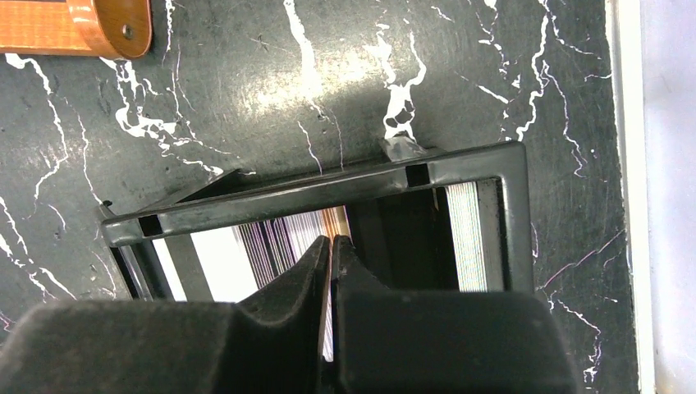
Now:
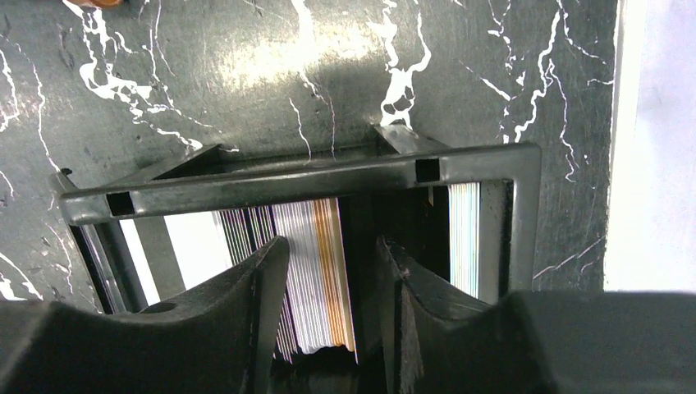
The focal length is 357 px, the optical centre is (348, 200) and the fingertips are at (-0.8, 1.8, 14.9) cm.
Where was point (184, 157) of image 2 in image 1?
[207, 182]
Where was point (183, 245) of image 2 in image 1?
[209, 261]
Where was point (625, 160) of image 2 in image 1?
[638, 153]
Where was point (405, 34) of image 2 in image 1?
[400, 53]
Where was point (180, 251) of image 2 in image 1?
[206, 266]
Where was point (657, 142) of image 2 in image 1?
[671, 131]
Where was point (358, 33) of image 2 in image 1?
[355, 56]
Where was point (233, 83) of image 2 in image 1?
[246, 112]
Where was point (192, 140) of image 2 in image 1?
[214, 167]
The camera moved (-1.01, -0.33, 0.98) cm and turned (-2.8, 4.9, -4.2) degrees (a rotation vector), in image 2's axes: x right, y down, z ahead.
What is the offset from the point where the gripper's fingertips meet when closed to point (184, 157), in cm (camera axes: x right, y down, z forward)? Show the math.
Same point in image 1: (207, 182)
Lens distortion: small
Corrected for the turn = (207, 182) rotated by (2.8, -4.9, 4.2) degrees = (172, 152)
Disparity in x = 172 − 184 = -12 px
Pixels from centre = 172 − 348 = -176 px
Depth = (focal length × move right − pixels from centre × move ahead) / disparity = (357 × (-1.01) − (-176) × 0.98) / (-12) = (-360.57 − (-172.48)) / (-12) = -188.09 / (-12) = 15.7 cm
Right of the camera = (x − centre x) × depth / focal length = (184 − 348) × 15.7 / 357 = -7.2 cm
Down from the camera = (y − centre y) × depth / focal length = (157 − 200) × 15.7 / 357 = -1.9 cm
From the fingertips = (right, down, depth) − fingertips = (-7.2, -1.9, 15.7) − (-0.8, 1.8, 14.9) = (-6.4, -3.7, 0.8) cm
Between the fingers? no
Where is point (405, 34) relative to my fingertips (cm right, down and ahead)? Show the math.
Same point in image 1: (400, 53)
Lens distortion: small
Corrected for the turn = (400, 53) rotated by (2.8, -4.9, 4.2) degrees = (381, 37)
Disparity in x = 381 − 405 = -24 px
Pixels from centre = 381 − 348 = 33 px
Depth = (focal length × move right − pixels from centre × move ahead) / disparity = (357 × (-1.01) − 33 × 0.98) / (-24) = (-360.57 − 32.34) / (-24) = -392.91 / (-24) = 16.4 cm
Right of the camera = (x − centre x) × depth / focal length = (405 − 348) × 16.4 / 357 = 2.6 cm
Down from the camera = (y − centre y) × depth / focal length = (34 − 200) × 16.4 / 357 = -7.6 cm
From the fingertips = (right, down, depth) − fingertips = (2.6, -7.6, 16.4) − (-0.8, 1.8, 14.9) = (3.4, -9.4, 1.5) cm
Between the fingers? no
